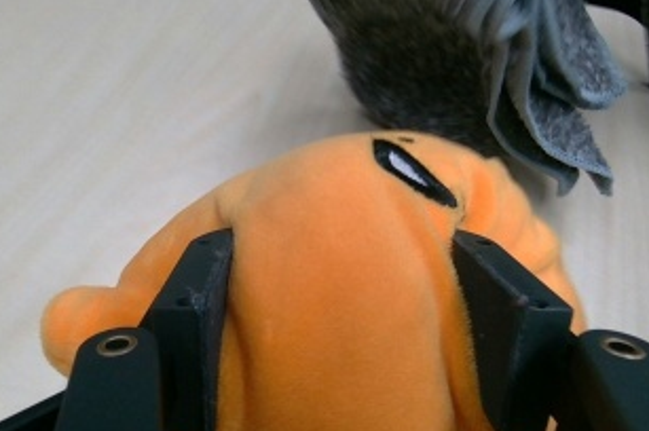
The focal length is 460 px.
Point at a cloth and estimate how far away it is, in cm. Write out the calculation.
Position in the image: (476, 58)
Edges: (351, 86), (624, 86)
Apparent span = 624 - 351 = 273 px
Actual span: about 12.1 cm
Depth = focal length * actual span / apparent span = 460 * 12.1 / 273 = 20.4 cm
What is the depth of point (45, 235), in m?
0.218
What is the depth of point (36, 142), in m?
0.254
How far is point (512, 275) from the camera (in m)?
0.081
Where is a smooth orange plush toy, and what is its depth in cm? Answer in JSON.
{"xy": [349, 406], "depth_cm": 8.3}
